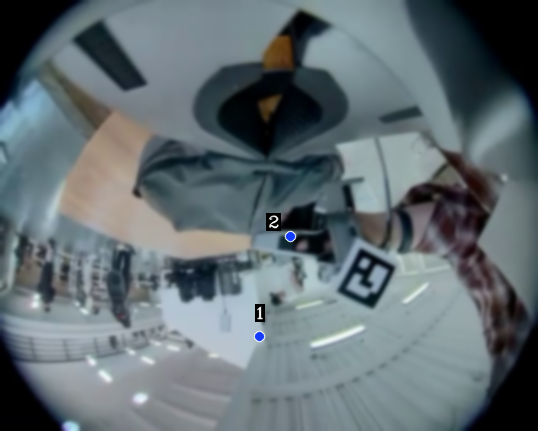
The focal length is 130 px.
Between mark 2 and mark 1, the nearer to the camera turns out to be mark 2.
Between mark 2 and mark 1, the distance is 3.88 m.
